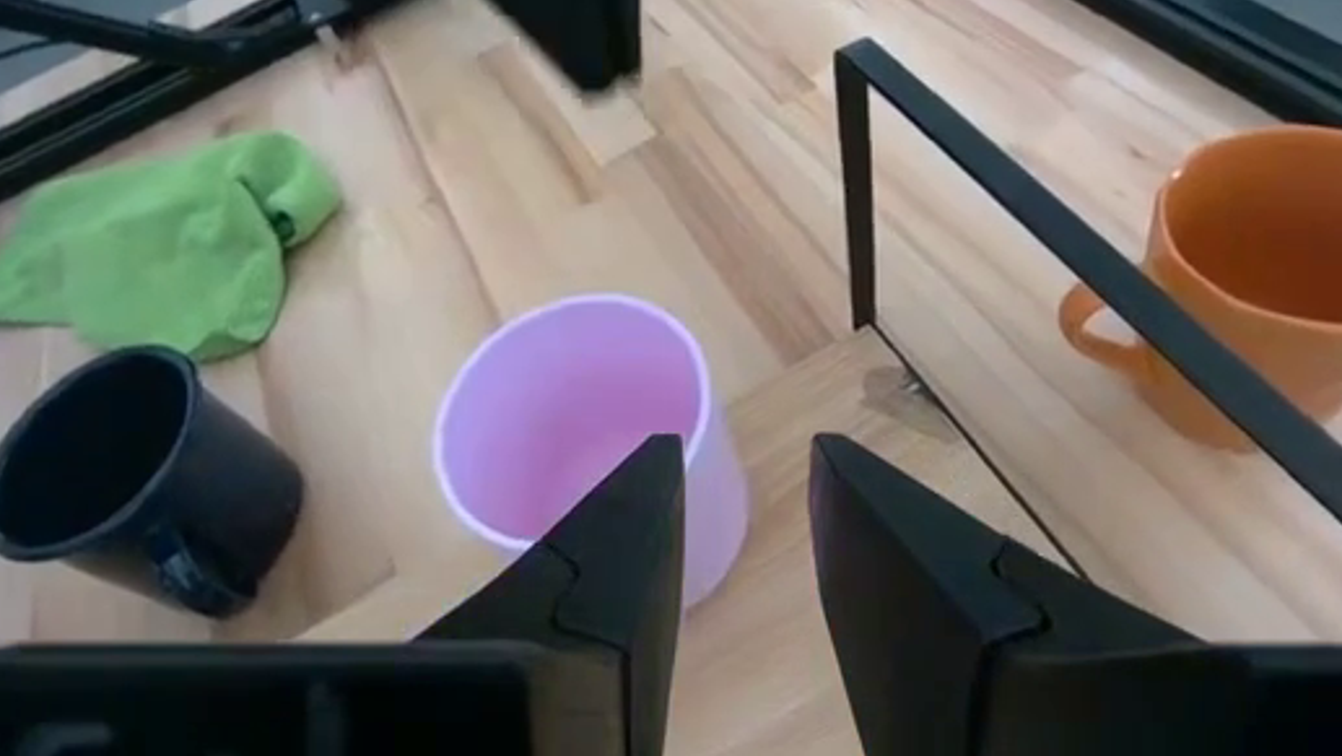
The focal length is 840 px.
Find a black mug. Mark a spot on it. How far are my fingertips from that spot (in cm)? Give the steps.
Where the fingertips would meet: pixel (759, 468), depth: about 10.9 cm
Black mug: pixel (110, 448), depth: about 39.9 cm
Forward = object depth - fingertip depth = 39.9 - 10.9 = 29.0 cm
Right of the fingertips: about -28.2 cm
Down from the fingertips: about 4.1 cm
Total distance = sqrt(forward^2 + right^2 + down^2) = sqrt(29.0^2 + (-28.2)^2 + 4.1^2) = 40.7 cm
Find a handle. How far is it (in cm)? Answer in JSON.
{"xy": [1120, 357], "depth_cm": 32.5}
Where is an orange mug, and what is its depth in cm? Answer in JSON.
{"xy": [1317, 242], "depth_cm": 31.3}
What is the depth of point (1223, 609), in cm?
29.6
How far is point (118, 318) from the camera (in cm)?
51.3
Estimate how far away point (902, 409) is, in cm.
32.7
